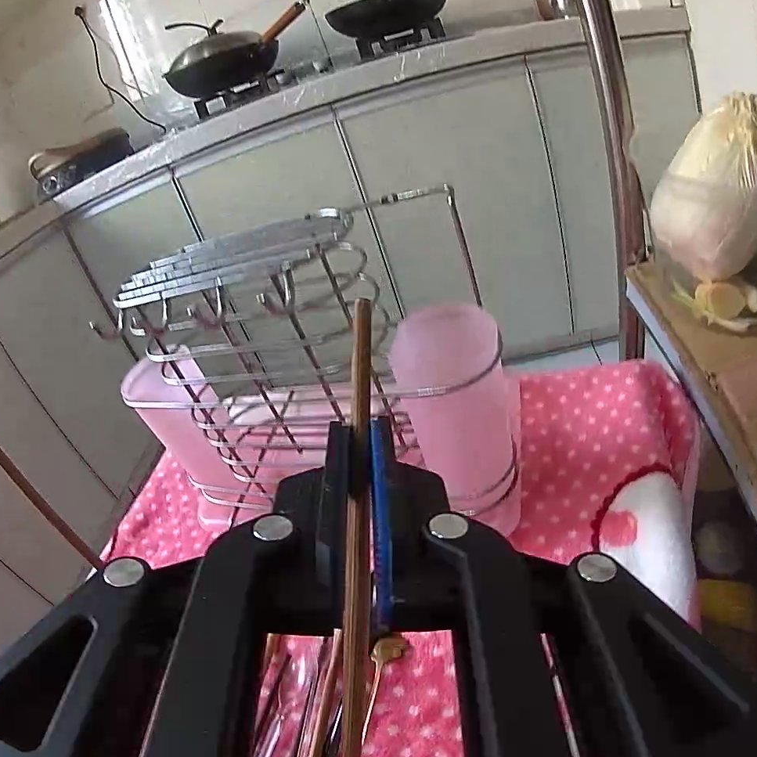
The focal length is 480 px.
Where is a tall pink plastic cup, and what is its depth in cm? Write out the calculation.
Position in the image: (443, 345)
Edges: (416, 436), (509, 408)
Apparent size = √((509 − 416)² + (436 − 408)²) = 97 px
Physical size ≈ 5.5 cm
Distance = focal length × physical size ÷ apparent size = 480 × 5.5 ÷ 97 = 27.2 cm
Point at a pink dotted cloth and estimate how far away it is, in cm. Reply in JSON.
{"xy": [600, 427], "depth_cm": 34.9}
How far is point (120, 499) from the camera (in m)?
1.097
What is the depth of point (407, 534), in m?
0.080
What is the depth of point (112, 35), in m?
1.330
